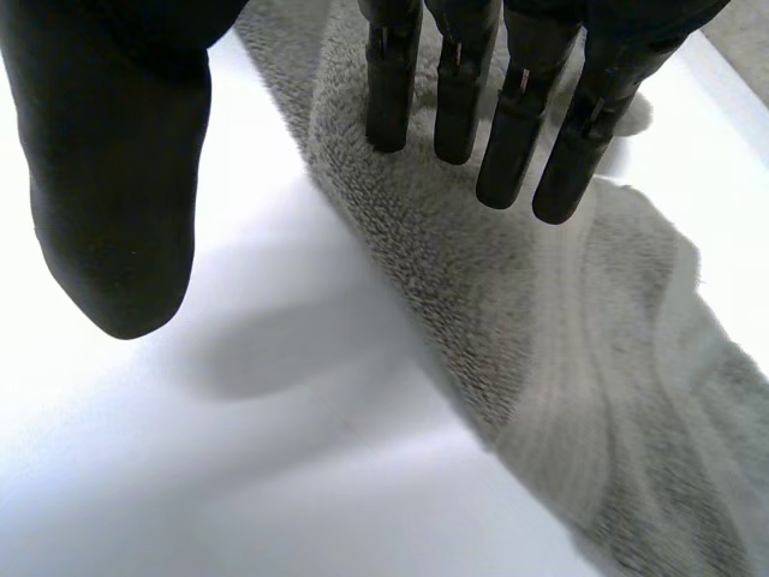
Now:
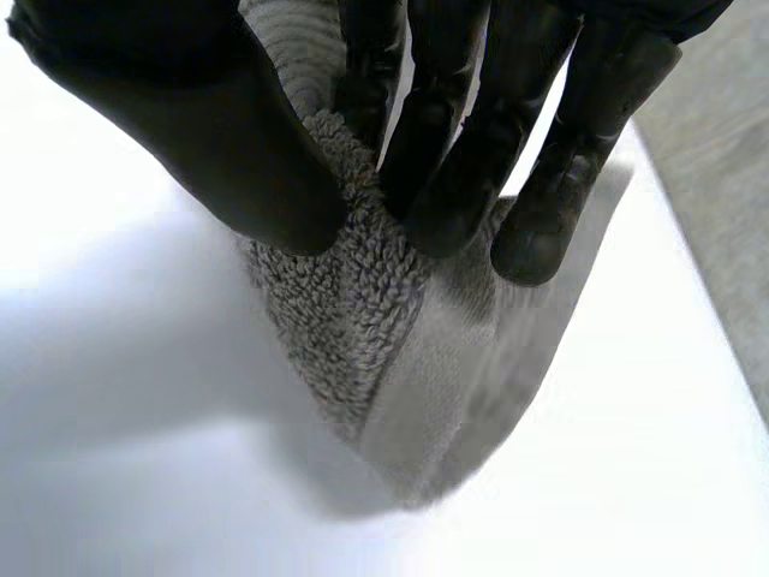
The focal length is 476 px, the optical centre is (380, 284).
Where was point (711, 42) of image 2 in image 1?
out of view
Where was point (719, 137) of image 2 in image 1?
out of view
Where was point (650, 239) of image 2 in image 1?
out of view
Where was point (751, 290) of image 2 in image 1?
out of view
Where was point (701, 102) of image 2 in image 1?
out of view
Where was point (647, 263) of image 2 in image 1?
out of view
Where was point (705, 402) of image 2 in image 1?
out of view
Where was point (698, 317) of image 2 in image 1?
out of view
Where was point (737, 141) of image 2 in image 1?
out of view
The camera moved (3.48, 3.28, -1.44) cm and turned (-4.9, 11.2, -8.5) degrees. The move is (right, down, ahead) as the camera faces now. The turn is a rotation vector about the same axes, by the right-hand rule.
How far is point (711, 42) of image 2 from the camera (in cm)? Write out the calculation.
Match in image 1: out of view, so can't triangulate
Depth ≈ 60.7 cm
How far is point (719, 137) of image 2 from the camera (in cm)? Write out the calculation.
Match in image 1: out of view, so can't triangulate
Depth ≈ 59.8 cm
